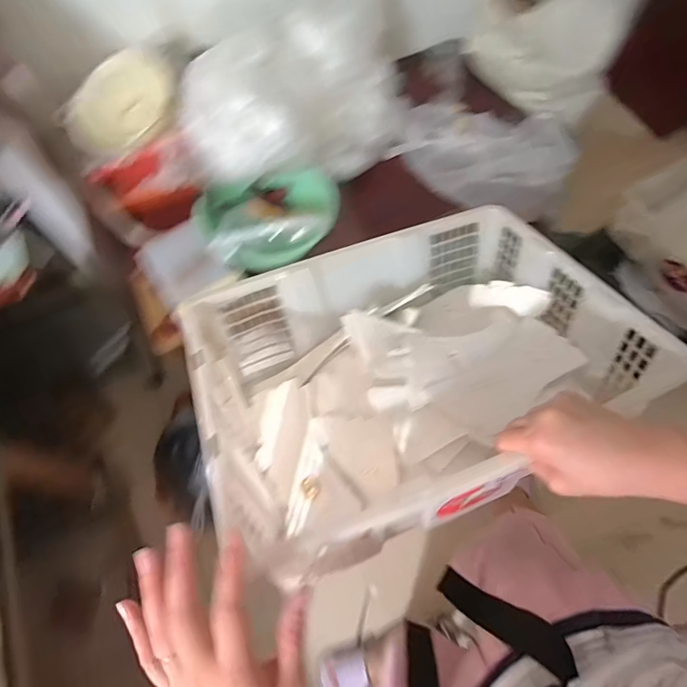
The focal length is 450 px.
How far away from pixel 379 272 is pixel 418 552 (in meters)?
1.030

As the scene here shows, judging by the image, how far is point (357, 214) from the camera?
3.804 feet

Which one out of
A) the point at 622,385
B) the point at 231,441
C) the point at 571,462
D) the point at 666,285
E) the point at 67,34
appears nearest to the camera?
the point at 571,462

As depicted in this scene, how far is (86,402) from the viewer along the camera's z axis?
1367 mm

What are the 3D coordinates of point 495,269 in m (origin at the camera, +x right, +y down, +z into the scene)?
(0.238, -0.120, 0.690)

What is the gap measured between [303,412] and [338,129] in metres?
0.774

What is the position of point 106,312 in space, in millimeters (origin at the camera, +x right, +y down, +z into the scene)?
(-744, -109, 1429)

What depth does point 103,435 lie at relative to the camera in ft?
4.621

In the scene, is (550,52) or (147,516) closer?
(550,52)

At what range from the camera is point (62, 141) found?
0.981 m

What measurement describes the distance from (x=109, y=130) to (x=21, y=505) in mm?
960

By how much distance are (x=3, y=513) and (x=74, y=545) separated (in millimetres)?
448

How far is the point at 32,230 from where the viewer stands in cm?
93.5

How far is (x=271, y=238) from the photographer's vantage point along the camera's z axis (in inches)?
39.23

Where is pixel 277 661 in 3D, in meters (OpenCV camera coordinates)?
(-0.044, 0.211, 0.329)

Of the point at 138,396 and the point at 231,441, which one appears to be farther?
the point at 138,396

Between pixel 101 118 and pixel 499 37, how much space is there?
108.0 cm

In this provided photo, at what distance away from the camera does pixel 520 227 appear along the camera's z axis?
61.7cm

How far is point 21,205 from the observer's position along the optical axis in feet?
2.982

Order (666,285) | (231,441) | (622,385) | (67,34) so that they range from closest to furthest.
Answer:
(231,441) < (622,385) < (67,34) < (666,285)

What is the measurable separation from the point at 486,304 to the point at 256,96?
62.8 centimetres

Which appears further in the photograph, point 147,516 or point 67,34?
point 147,516

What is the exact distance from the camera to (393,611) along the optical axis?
1339mm
